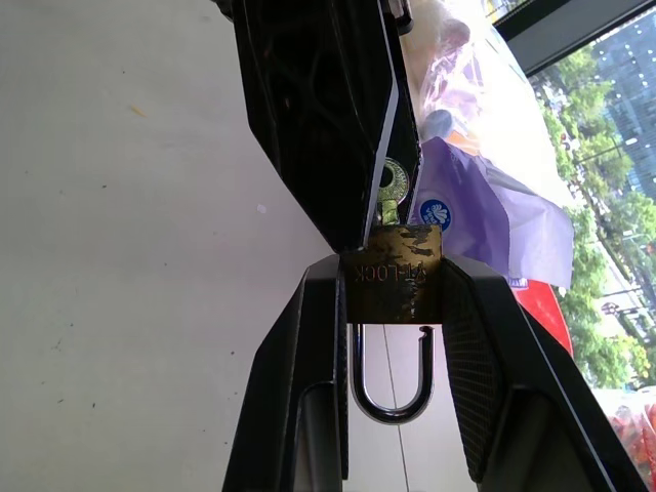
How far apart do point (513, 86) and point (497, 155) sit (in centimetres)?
9.0

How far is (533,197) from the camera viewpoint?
25.2 centimetres

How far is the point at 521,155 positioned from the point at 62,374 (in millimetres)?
386

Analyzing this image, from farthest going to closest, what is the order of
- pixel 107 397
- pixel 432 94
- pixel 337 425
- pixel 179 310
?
pixel 432 94
pixel 179 310
pixel 107 397
pixel 337 425

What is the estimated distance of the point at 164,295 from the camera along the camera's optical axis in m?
0.185

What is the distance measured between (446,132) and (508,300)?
0.915 ft

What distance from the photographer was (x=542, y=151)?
381 mm

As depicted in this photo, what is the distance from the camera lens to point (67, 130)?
17.6 cm

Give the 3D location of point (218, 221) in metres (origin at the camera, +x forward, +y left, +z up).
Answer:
(0.220, 0.056, 0.013)

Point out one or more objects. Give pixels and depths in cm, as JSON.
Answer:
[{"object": "brass padlock", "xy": [395, 288], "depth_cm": 9.5}]

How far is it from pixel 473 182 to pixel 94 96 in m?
0.214

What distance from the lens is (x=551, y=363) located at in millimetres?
62

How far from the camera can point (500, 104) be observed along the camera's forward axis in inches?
14.97

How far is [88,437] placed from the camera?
147mm

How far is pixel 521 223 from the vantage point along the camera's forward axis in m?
0.250

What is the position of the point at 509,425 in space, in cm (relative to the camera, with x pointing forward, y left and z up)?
(6.1, -2.9, -2.8)

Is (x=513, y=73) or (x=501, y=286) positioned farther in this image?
(x=513, y=73)

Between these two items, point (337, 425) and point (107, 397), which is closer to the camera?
point (337, 425)
